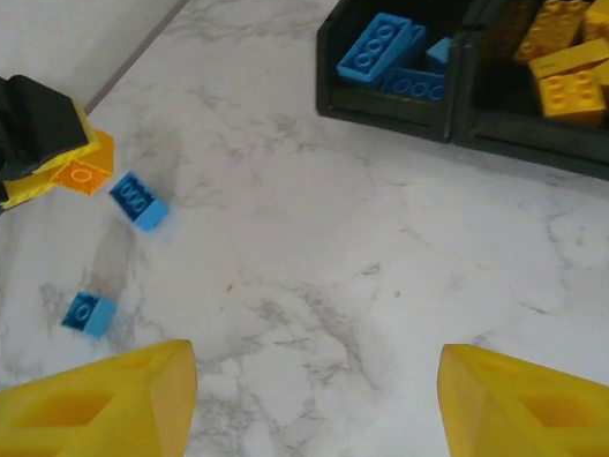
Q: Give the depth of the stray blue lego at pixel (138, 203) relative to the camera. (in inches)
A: 16.7
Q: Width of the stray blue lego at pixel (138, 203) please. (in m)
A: 0.031
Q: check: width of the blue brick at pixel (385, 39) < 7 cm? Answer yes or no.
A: yes
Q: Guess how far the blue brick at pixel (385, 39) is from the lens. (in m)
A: 0.372
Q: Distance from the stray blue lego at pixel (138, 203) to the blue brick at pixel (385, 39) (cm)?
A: 26.6
